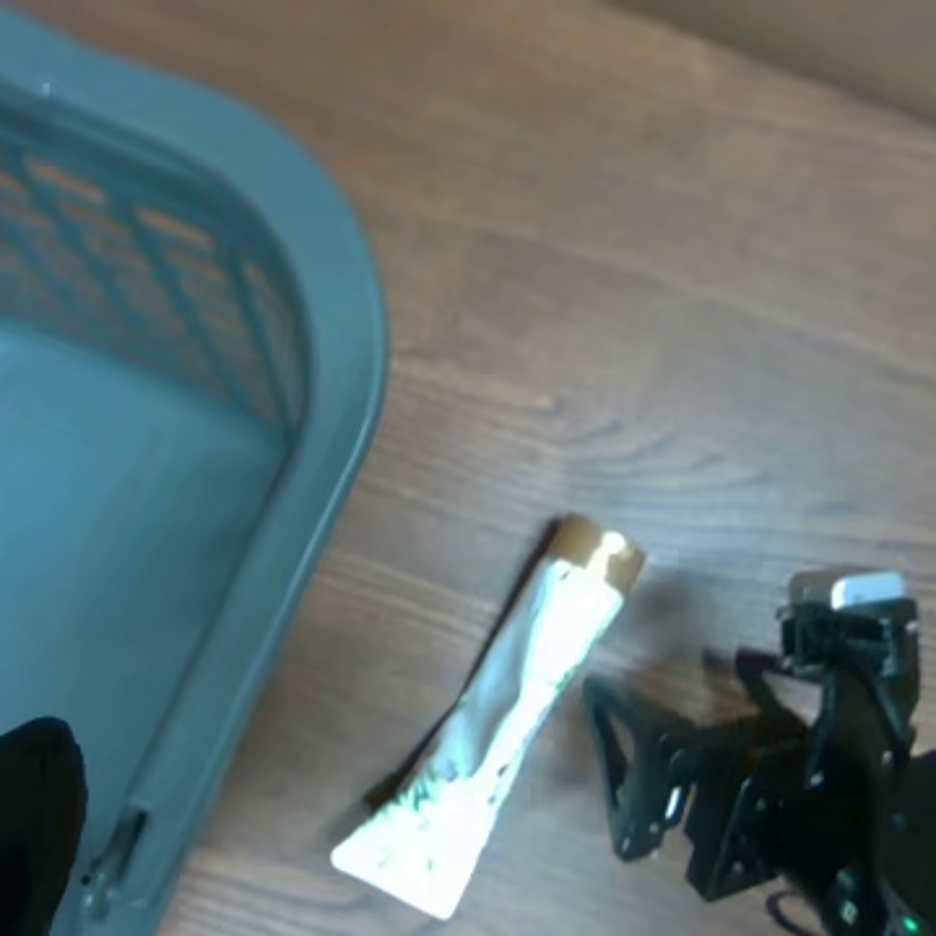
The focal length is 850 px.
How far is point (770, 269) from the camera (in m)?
0.508
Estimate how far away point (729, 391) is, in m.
0.493
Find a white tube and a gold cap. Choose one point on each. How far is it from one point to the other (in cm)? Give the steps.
White tube: pixel (412, 854), depth ≈ 41.0 cm
Gold cap: pixel (596, 547), depth ≈ 42.5 cm
Difference in the image plane ≈ 17.4 cm
Depth difference = 42.5 − 41.0 = 1.5 cm
Total distance = √(difference in the image plane² + depth difference²) = √(17.4² + 1.5²) = 17.5 cm
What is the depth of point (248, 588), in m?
0.182
